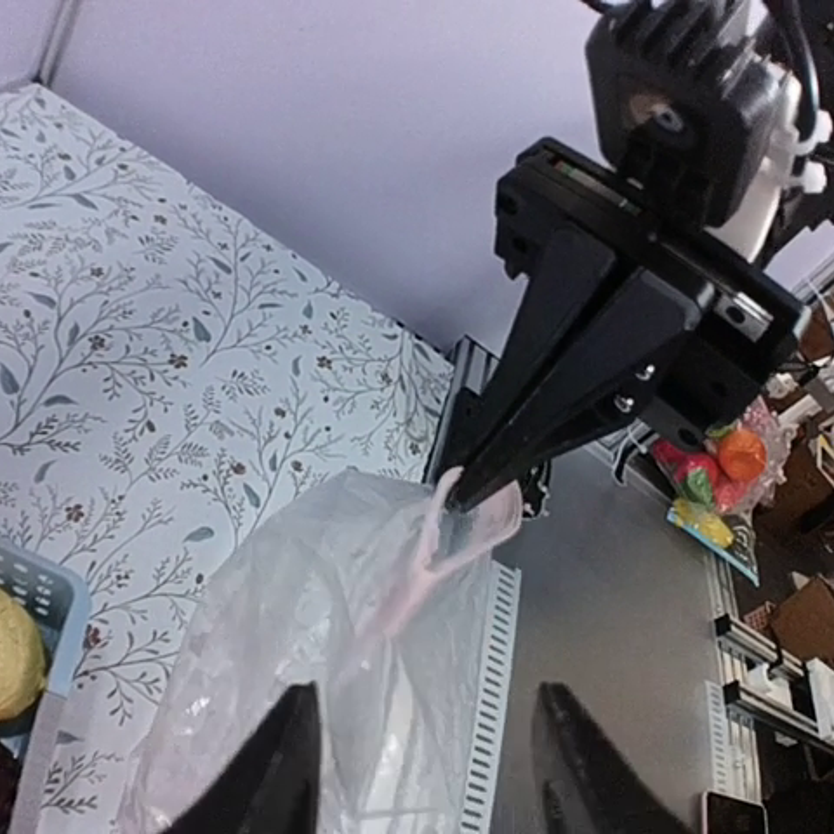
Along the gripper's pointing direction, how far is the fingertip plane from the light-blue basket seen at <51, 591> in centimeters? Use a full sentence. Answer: Measured along the approach axis, the fingertips are short of the light-blue basket seen at <51, 591> by 13.4 cm.
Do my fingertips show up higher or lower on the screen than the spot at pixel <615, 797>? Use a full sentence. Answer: The fingertips are higher in the photo.
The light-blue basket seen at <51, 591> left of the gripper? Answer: yes
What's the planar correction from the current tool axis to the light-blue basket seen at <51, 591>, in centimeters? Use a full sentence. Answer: The in-plane displacement from the gripper axis to the light-blue basket seen at <51, 591> amounts to 20.2 cm to the left and 11.5 cm down.
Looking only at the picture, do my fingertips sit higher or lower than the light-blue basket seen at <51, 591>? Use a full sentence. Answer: In the picture, the fingertips appear lower than the light-blue basket seen at <51, 591>.
